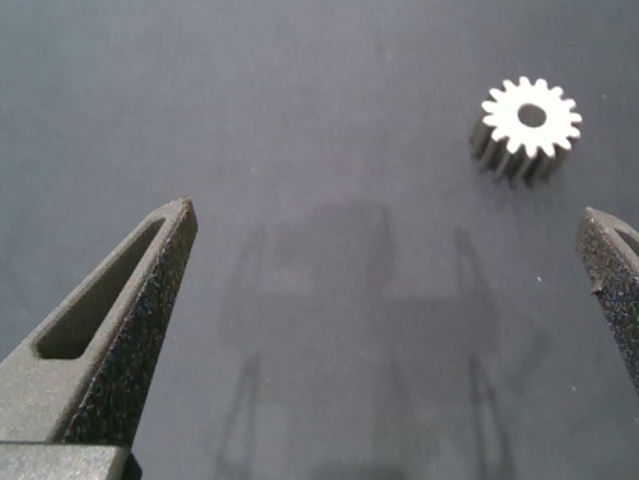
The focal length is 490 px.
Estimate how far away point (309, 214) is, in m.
0.269
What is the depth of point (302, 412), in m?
0.228
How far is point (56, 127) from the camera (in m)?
0.293
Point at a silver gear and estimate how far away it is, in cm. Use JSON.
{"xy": [524, 134], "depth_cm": 25.1}
